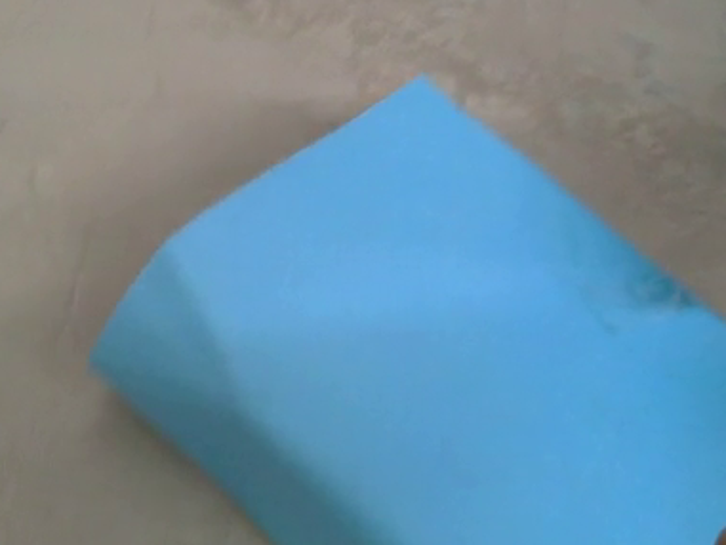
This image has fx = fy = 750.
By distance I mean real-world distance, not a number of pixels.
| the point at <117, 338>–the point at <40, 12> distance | 210mm. |
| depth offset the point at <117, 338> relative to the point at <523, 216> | -44mm. |
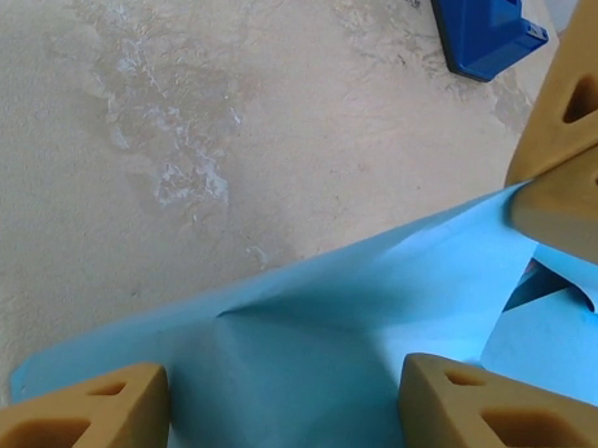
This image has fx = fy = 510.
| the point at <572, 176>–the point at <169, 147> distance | 206mm. |
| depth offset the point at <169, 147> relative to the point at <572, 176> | 177mm. |
